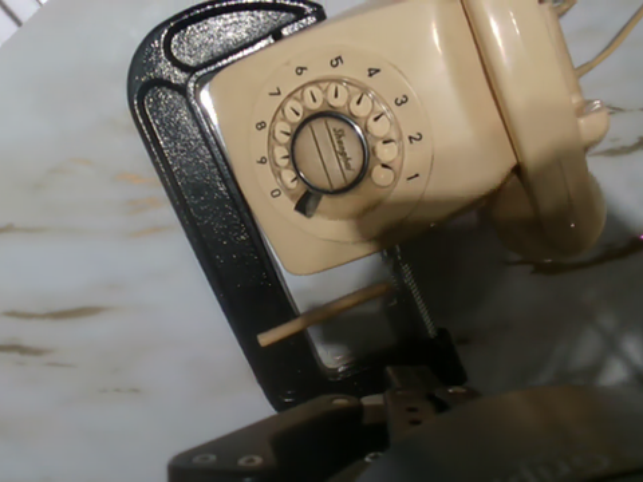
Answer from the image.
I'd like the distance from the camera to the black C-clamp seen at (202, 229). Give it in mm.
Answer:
Roughly 405 mm
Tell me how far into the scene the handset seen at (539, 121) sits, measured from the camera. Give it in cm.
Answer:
Roughly 31.3 cm
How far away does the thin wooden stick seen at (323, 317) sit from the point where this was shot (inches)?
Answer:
Roughly 16.6 in
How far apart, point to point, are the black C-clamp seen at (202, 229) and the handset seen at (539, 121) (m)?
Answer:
Roughly 0.218 m
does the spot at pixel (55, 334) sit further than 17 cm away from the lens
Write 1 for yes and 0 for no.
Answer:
1
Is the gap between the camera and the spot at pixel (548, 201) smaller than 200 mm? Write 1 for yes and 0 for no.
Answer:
0
